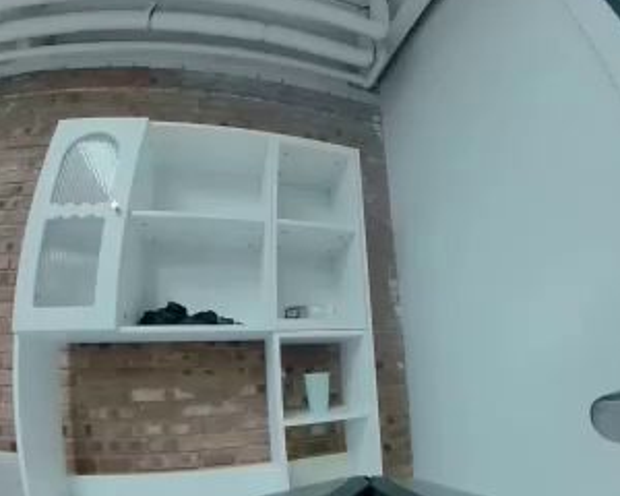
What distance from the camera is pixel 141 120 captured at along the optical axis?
99.7cm

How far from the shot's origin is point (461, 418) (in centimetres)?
90.2

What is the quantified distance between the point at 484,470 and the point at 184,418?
1.067 metres

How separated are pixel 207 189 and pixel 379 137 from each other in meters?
0.993

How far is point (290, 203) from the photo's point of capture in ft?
4.326

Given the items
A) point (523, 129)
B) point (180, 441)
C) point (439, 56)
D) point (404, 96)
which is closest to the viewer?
point (523, 129)

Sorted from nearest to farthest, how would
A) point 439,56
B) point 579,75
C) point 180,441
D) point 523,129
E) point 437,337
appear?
point 579,75
point 523,129
point 180,441
point 437,337
point 439,56

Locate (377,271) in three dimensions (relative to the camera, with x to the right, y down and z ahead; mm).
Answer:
(305, 104, 1421)

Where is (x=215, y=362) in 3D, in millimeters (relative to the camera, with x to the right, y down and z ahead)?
(-352, 398, 1085)

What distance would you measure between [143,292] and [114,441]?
52.3 centimetres

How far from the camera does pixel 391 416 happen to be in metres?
1.172

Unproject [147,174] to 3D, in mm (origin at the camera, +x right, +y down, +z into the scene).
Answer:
(-553, -264, 1080)

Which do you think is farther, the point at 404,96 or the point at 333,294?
the point at 404,96

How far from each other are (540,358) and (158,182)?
1417mm

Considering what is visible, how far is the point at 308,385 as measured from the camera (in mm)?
917

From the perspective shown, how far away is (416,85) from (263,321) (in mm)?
1364

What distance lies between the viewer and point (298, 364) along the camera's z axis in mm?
1147

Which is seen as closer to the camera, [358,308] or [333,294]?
[358,308]

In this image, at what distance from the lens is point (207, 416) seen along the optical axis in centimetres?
100.4

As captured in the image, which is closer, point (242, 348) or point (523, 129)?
point (523, 129)

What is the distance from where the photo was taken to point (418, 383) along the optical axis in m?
1.166

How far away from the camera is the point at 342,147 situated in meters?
1.185

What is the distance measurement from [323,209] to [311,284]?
1.094 feet
